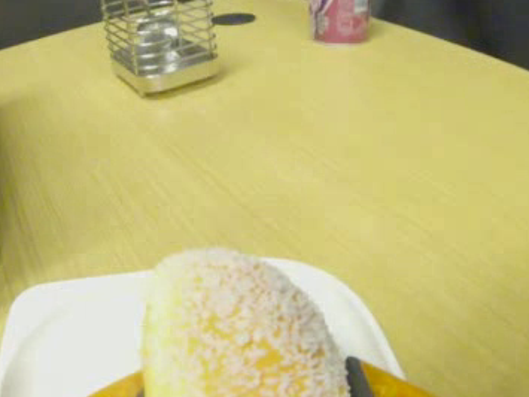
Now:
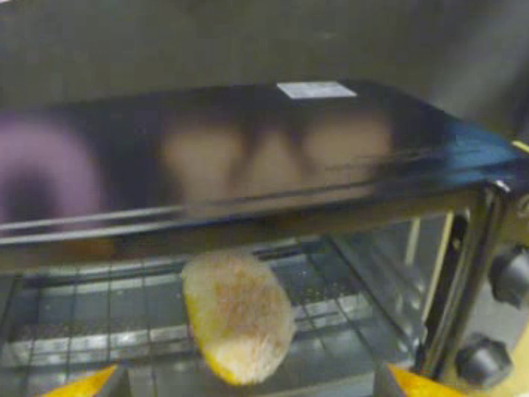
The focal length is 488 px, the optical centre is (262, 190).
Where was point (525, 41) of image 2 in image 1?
out of view
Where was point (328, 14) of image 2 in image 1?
out of view
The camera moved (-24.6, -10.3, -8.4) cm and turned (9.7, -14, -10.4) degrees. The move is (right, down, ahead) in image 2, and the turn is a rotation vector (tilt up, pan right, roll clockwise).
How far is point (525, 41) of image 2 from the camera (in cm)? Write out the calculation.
Match in image 1: out of view, so can't triangulate
Depth: about 72.4 cm
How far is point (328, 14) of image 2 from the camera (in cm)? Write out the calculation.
Match in image 1: out of view, so can't triangulate
Depth: about 64.3 cm
